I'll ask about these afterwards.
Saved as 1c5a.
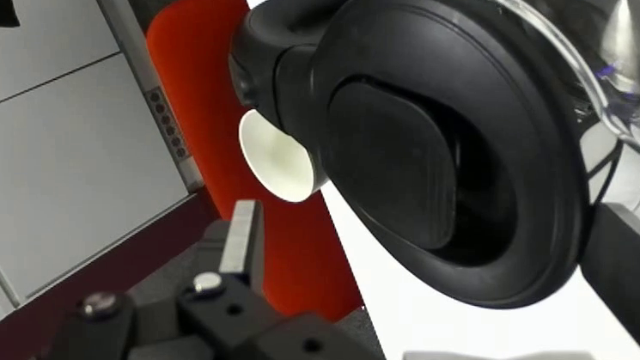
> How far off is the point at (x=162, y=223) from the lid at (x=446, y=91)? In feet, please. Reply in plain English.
Measured point to point, the lid at (x=446, y=91) and the point at (x=162, y=223) are 7.0ft apart.
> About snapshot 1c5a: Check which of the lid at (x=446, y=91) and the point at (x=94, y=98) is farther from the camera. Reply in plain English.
Checking the lid at (x=446, y=91) against the point at (x=94, y=98), the farther from the camera turns out to be the point at (x=94, y=98).
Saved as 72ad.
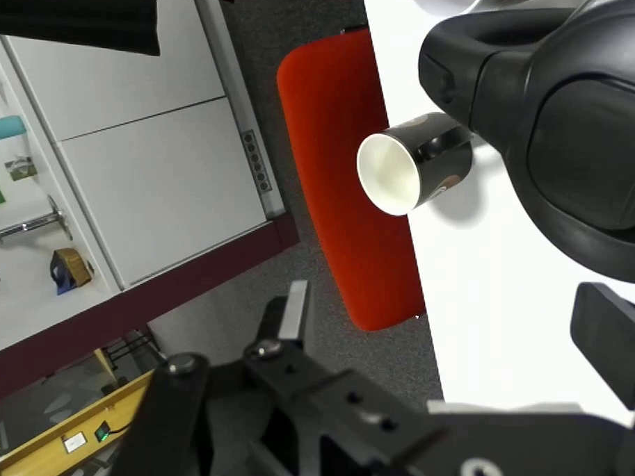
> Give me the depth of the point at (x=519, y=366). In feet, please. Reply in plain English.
The z-distance from the camera to the point at (x=519, y=366) is 1.9ft.
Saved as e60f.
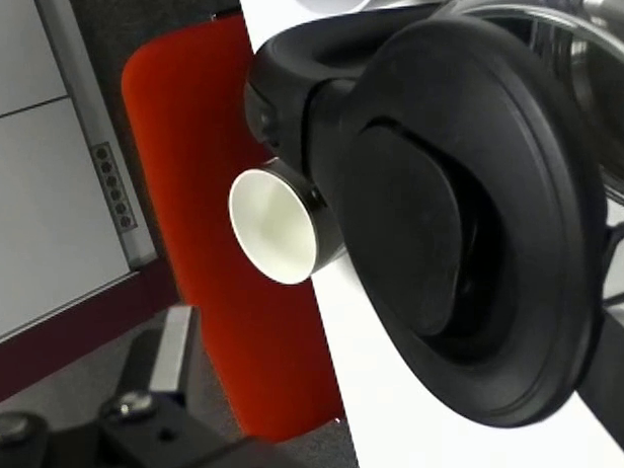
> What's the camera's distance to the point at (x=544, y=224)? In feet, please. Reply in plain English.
Seen from the camera, the point at (x=544, y=224) lies at a depth of 0.6ft.
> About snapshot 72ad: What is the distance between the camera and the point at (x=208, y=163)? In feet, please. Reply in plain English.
The estimated depth of the point at (x=208, y=163) from the camera is 6.9ft.
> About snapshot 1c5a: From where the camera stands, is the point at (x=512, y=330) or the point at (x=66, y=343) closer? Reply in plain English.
When the point at (x=512, y=330) and the point at (x=66, y=343) are compared by distance to the camera, the closer is the point at (x=66, y=343).
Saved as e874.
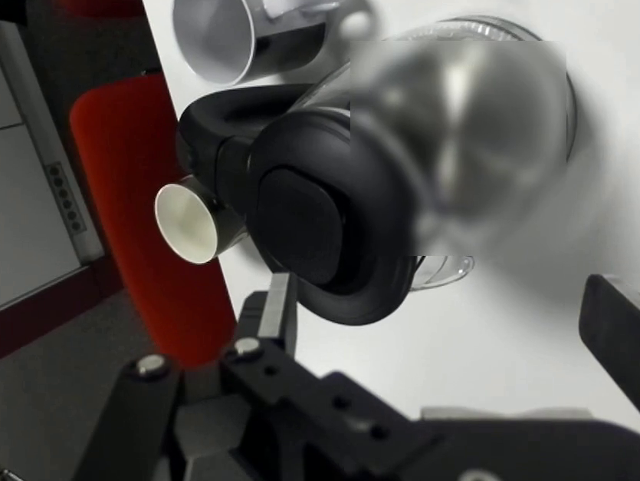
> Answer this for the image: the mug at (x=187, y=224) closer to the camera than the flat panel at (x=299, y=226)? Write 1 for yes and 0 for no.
0
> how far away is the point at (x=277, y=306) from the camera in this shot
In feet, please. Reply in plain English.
The image puts the point at (x=277, y=306) at a depth of 0.5ft.
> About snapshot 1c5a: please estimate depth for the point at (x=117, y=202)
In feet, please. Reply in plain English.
Judging by eye, the point at (x=117, y=202) is 6.8ft from the camera.
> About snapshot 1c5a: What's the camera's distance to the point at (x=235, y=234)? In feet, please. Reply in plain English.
From the lens, the point at (x=235, y=234) is about 0.5ft away.
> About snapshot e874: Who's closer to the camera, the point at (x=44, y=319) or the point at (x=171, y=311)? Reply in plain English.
Of the point at (x=44, y=319) and the point at (x=171, y=311), nearest the camera position is the point at (x=171, y=311).
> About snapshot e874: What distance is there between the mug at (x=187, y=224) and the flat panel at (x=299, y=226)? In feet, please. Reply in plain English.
The straight-line distance between the mug at (x=187, y=224) and the flat panel at (x=299, y=226) is 1.2ft.
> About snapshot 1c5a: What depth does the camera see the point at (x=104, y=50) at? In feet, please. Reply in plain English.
Looking through the camera, the point at (x=104, y=50) is about 6.7ft away.
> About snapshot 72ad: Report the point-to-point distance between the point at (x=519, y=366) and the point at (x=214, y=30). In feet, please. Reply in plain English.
The vector from the point at (x=519, y=366) to the point at (x=214, y=30) has a length of 6.3ft.
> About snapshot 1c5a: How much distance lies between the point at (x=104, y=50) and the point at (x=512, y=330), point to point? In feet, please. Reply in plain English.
Taking depth into account, the point at (x=104, y=50) and the point at (x=512, y=330) are 6.1ft apart.
